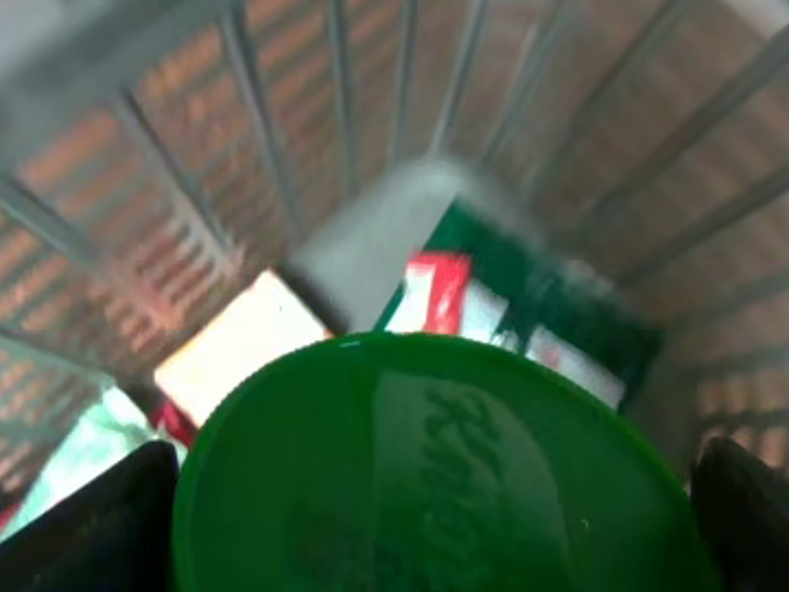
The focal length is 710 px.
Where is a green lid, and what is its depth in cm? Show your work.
Pixel: (420, 488)
Endpoints: (182, 480), (672, 480)
Size in pixels = 672 - 182 = 490 px
Real size ≈ 5.9 cm
Distance from the camera = focal length · real size / size in pixels = 710 · 5.9 / 490 = 8.5 cm
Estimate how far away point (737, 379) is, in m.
0.342
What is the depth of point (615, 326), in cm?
40.2
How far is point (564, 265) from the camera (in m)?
0.405
